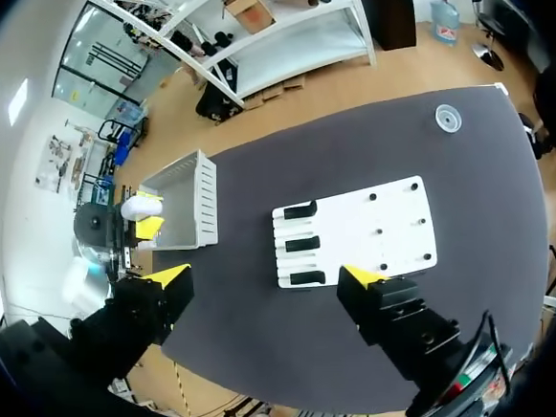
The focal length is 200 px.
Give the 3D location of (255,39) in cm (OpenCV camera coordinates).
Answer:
(-12.9, -100.4, 88.9)

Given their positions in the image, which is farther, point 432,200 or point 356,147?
point 356,147

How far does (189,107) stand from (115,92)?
1.892 meters

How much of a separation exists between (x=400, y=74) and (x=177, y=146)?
7.287ft

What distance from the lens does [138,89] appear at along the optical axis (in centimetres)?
253.7

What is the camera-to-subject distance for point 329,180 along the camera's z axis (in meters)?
0.373

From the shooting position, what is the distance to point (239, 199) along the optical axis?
0.464 metres

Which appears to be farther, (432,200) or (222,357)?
(222,357)

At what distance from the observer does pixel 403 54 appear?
978 mm

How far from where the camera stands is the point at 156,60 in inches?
85.87

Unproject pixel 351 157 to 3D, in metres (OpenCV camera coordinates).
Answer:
(0.141, -0.096, 0.359)

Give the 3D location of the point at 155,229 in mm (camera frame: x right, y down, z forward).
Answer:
(-152, 27, 219)

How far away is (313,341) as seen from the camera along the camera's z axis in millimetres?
327

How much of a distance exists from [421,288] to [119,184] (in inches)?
160.50

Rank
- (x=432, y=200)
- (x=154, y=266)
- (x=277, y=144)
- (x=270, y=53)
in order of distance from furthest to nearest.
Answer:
(x=270, y=53)
(x=154, y=266)
(x=277, y=144)
(x=432, y=200)

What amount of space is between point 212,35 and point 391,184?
168.4cm

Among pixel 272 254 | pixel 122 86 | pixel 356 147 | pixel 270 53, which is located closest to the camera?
pixel 356 147

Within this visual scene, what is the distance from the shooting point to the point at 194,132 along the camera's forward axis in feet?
6.085

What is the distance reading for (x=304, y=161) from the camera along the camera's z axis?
40.3 cm

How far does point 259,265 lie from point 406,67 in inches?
62.56

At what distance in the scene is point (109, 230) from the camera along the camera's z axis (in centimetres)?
23.5

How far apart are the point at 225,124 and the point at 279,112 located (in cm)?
55.0

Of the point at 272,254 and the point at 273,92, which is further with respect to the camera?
the point at 273,92
